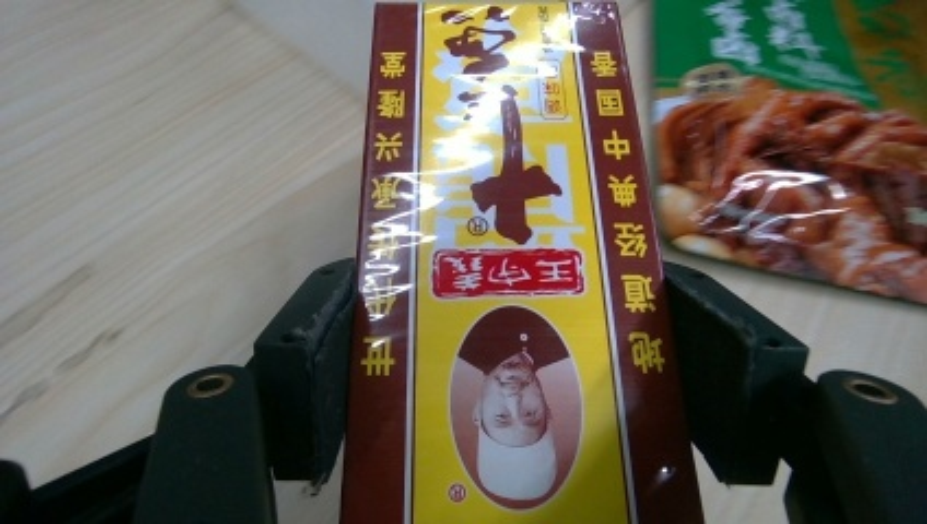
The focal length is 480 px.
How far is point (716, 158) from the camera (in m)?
0.193
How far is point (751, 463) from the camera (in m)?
0.068
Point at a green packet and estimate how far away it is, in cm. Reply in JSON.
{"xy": [790, 101], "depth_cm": 20.9}
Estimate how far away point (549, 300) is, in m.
0.077
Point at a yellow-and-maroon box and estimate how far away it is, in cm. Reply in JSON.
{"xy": [517, 422], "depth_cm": 7.1}
